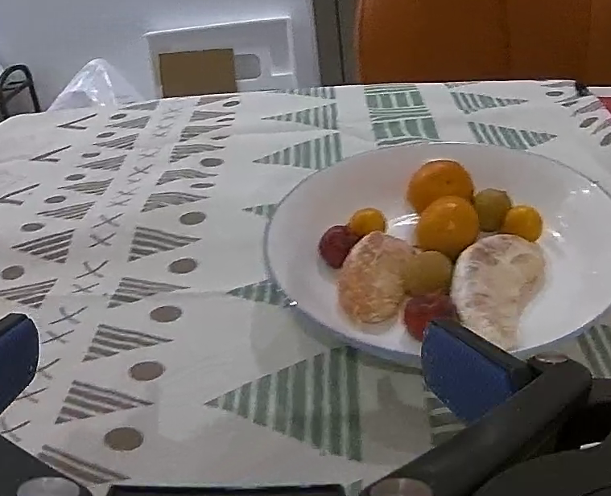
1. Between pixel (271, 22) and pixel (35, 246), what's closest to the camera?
The nearer one is pixel (35, 246).
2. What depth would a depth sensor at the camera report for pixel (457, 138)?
It's 48.5 cm away.
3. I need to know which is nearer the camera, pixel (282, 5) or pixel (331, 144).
pixel (331, 144)
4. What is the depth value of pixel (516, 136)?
That's 47.7 cm.
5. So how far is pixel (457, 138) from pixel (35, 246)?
The distance is about 34.3 cm.
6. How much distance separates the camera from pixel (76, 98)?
Depth: 167.7 cm.
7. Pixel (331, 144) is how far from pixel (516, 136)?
That's roughly 15.8 cm.
